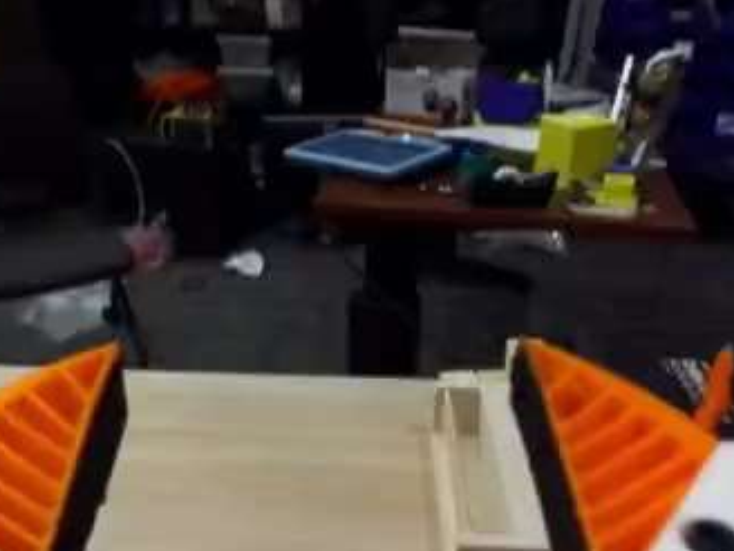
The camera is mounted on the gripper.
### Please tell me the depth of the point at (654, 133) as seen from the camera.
Along the camera's viewing axis, the point at (654, 133) is 5.6 feet out.

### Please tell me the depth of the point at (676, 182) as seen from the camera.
Along the camera's viewing axis, the point at (676, 182) is 13.0 feet out.

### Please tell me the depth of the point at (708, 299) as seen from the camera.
Along the camera's viewing axis, the point at (708, 299) is 10.1 feet out.

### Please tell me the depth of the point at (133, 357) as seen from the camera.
Along the camera's viewing axis, the point at (133, 357) is 8.3 feet out.

